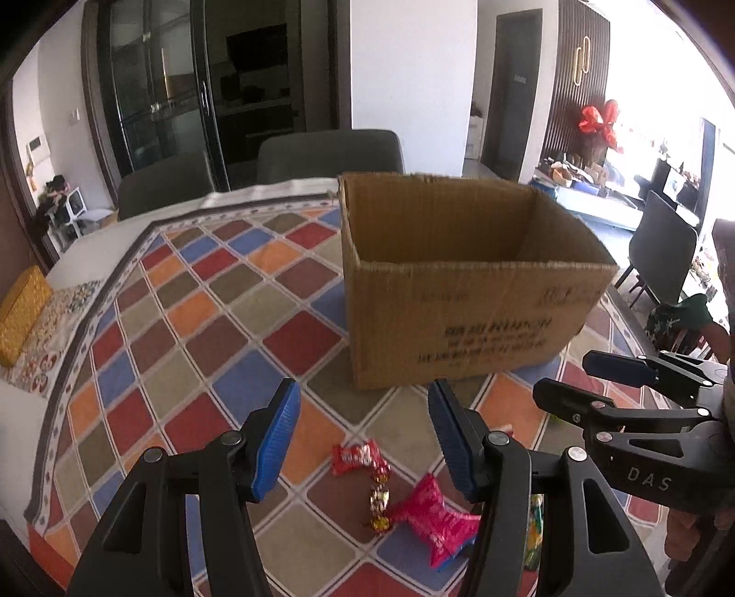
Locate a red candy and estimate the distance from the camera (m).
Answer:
(356, 457), 0.208 m

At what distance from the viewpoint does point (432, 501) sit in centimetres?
17.1

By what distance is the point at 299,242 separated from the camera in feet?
1.44

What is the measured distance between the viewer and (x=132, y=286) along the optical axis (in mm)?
381

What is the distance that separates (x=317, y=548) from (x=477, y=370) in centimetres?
21.8

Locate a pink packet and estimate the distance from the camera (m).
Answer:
(434, 517), 0.159 m

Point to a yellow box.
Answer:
(21, 316)

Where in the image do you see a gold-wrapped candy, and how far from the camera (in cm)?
[379,498], 18.2 cm

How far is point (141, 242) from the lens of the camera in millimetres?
486

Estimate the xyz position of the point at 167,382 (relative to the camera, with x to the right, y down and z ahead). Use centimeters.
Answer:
(-22.8, 8.1, 26.3)

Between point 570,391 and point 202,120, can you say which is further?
point 202,120

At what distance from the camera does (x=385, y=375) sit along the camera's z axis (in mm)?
241

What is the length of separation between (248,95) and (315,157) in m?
3.07

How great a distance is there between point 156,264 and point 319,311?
355 millimetres

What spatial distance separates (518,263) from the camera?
0.509ft

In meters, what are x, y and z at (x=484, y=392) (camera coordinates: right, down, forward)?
(0.123, 0.082, 0.260)

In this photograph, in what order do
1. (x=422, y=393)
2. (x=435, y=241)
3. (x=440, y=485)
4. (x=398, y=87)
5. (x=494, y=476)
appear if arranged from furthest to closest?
1. (x=398, y=87)
2. (x=435, y=241)
3. (x=422, y=393)
4. (x=440, y=485)
5. (x=494, y=476)

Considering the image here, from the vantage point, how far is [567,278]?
16.6 centimetres

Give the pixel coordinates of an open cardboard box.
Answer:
(464,293)

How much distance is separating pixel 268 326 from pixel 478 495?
11.78 inches

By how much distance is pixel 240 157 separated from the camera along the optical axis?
9.026 ft
